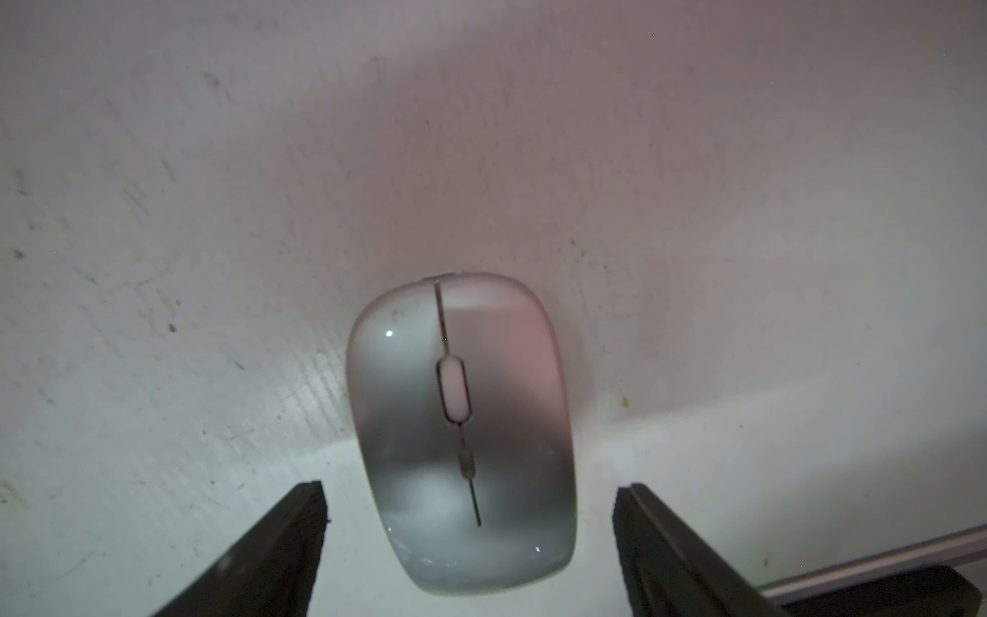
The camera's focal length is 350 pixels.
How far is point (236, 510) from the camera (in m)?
0.124
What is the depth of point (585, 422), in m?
0.119
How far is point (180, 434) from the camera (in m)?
0.112
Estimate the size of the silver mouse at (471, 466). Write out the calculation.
Physical size ≈ 9.2 cm
Edges: (435, 277), (495, 590)
Size in pixels = √((495 − 435)² + (590 − 277)²) = 319 px
